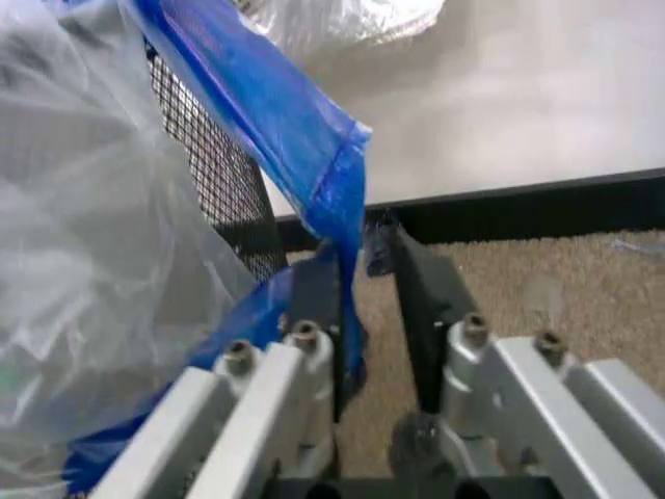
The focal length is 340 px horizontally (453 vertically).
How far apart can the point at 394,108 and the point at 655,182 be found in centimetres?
25.2

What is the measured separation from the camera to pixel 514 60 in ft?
1.035

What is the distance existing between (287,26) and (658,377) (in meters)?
0.353

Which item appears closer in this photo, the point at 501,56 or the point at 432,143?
the point at 501,56

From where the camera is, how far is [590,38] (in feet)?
0.943

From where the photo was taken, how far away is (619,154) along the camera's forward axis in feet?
1.033

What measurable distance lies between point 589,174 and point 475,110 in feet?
0.398

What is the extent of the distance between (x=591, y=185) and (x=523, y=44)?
12.9 cm

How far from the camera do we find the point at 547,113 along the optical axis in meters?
0.325

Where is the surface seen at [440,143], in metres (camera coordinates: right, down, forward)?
(0.128, -0.091, 0.381)

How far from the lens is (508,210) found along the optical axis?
37.9 cm

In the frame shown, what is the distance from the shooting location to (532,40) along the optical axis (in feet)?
0.995

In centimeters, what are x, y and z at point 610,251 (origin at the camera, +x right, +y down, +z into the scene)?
(27.9, 0.0, 32.8)

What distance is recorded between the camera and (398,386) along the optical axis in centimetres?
33.3

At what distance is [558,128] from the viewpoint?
32.6 centimetres

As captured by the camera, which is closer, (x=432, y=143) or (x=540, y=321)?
(x=540, y=321)

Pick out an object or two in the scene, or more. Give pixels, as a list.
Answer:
- blue handle strip (343, 199)
